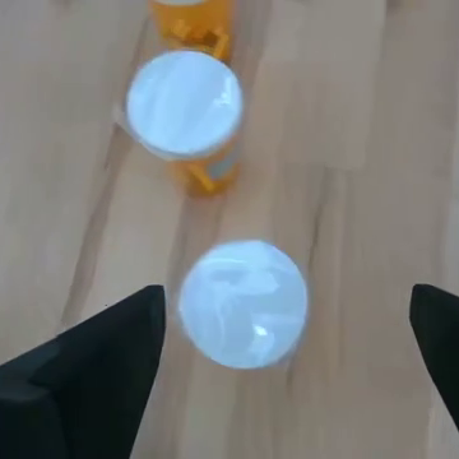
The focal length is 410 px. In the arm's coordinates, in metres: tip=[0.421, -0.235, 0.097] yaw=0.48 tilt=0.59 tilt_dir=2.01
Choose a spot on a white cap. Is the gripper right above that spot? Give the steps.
White cap: at (242, 295)
Spot straight below the gripper: (280, 312)
Offset right in the picture ≈ -0.013 m
Offset up in the picture ≈ 0.006 m
Picture right, in the arm's axes = (cos(yaw), sin(yaw)) = (cos(0.48), sin(0.48)) = (0.887, 0.462)
Picture up, in the arm's axes = (-sin(yaw), cos(yaw)) = (-0.462, 0.887)
Move = offset right × picture right + offset up × picture up = -0.013 × (0.887, 0.462) + 0.006 × (-0.462, 0.887) = (-0.014, -0.001) m
Goal = tip + move = (0.421, -0.235) + (-0.014, -0.001) = (0.407, -0.236) m
Distance to move = √((-0.014)² + (-0.001)²) = 0.014 m
Lined up (within 0.02 m)? 0.014 < 0.02, so yes
